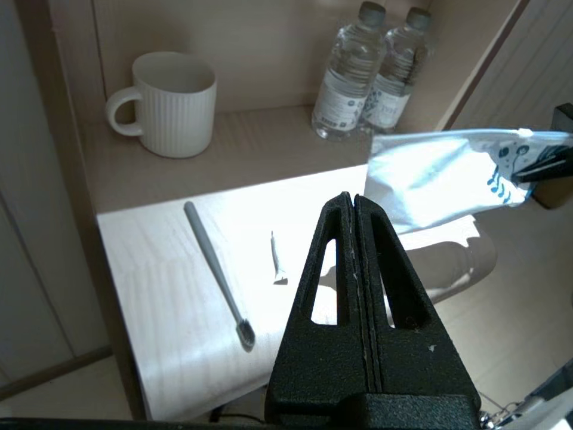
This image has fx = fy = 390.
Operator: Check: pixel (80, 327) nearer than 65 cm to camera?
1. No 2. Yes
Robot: 1. No
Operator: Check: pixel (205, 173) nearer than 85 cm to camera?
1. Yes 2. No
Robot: 1. Yes
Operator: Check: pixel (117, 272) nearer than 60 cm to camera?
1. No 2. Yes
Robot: 2. Yes
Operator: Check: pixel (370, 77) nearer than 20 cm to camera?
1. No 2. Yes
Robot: 1. No
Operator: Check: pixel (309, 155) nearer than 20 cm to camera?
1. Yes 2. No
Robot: 2. No
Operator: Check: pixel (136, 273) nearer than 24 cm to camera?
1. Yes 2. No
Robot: 2. No
